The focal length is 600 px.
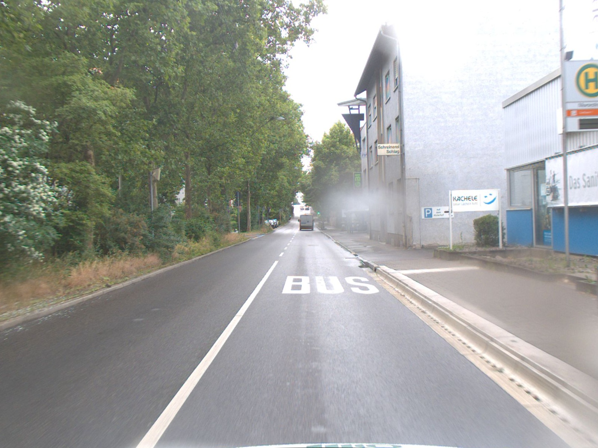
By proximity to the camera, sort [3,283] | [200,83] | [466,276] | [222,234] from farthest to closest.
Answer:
[222,234] → [200,83] → [466,276] → [3,283]

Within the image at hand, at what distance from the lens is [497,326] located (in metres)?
7.60

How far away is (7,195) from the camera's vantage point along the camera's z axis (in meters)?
10.7

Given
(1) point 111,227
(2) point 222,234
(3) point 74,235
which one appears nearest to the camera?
(3) point 74,235

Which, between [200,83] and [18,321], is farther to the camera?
[200,83]

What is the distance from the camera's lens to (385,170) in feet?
113

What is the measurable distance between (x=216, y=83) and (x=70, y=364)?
2191cm

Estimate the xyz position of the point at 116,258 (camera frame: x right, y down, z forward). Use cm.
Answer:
(-479, 86, 1608)

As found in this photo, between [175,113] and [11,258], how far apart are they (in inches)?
540

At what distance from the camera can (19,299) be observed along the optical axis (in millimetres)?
10483

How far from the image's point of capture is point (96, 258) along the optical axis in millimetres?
14988

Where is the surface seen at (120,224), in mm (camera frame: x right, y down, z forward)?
(-5231, 29, 17894)

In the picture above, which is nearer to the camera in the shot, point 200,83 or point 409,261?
point 409,261

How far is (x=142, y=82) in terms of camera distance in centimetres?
2168

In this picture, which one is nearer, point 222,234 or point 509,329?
point 509,329

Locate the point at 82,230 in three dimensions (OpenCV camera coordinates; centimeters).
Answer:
(-539, 16, 1530)

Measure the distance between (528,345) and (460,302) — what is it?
129 inches

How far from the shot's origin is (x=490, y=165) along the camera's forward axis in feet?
90.3

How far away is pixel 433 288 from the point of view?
1188 centimetres

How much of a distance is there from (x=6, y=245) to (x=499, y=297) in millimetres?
8209

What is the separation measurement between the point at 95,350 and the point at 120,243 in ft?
36.0

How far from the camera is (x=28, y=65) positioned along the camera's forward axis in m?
14.3

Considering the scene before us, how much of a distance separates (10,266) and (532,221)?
52.6ft
